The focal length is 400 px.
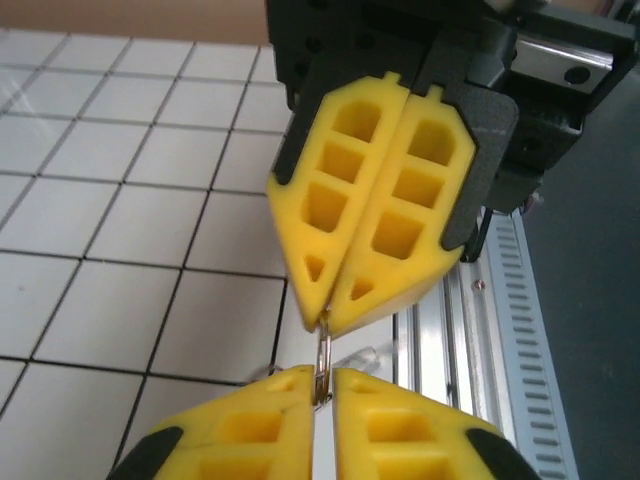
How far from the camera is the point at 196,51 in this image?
58.7cm

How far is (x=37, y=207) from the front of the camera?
41.4 cm

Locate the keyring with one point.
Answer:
[323, 358]

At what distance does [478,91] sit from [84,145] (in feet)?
1.631

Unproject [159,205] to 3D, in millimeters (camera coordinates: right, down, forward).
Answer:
(-168, -39, 417)

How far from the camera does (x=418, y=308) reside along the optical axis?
353mm

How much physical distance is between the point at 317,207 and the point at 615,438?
33.2cm

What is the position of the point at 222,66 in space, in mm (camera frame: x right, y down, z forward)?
(-137, -252, 565)

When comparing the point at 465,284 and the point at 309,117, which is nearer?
the point at 309,117

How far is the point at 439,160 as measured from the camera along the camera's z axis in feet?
0.335

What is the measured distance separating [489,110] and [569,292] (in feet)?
1.109

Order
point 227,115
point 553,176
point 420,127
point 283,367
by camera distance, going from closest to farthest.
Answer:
1. point 420,127
2. point 283,367
3. point 553,176
4. point 227,115

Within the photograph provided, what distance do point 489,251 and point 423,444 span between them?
0.362m

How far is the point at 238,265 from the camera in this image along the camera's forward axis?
37.6cm

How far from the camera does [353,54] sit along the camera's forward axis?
0.338 feet

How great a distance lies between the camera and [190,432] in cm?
6.4

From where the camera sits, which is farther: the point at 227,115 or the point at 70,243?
the point at 227,115

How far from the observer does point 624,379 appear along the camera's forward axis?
31.8 cm
